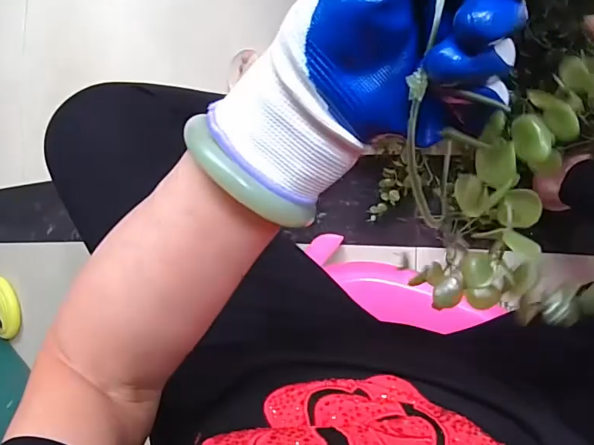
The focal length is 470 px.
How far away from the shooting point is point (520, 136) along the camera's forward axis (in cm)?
18.2

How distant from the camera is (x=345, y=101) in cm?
18.2

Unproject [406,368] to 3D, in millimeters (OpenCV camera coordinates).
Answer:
(83, 111, 342)

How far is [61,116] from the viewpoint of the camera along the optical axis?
0.399 metres

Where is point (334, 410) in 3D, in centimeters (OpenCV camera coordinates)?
(2.0, 10.6, 25.2)

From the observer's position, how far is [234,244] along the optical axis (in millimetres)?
225

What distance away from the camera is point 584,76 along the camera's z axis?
0.192 m

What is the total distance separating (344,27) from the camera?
6.46 inches

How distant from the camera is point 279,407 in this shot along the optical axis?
0.890ft

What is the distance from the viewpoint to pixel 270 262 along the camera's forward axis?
462 millimetres

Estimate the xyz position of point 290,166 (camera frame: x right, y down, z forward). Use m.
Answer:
(-0.003, -0.024, 0.200)

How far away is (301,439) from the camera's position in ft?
0.684
